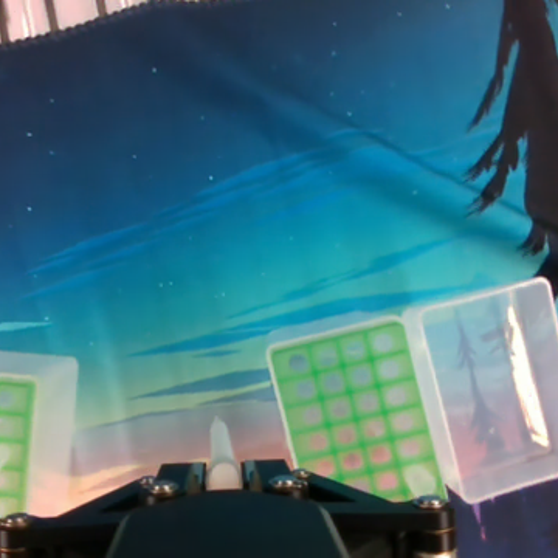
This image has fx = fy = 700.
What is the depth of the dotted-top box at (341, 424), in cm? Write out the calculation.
Actual size ~ 8.4 cm
Edges: (289, 438), (423, 404)
Size in the image = sqrt((423 - 289)**2 + (438 - 404)**2) = 138 px
Distance from the camera = focal length * actual size / size in the image = 700 * 8.4 / 138 = 42.6 cm
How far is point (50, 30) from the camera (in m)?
0.559
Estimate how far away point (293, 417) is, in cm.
43.2
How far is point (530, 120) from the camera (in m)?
0.553
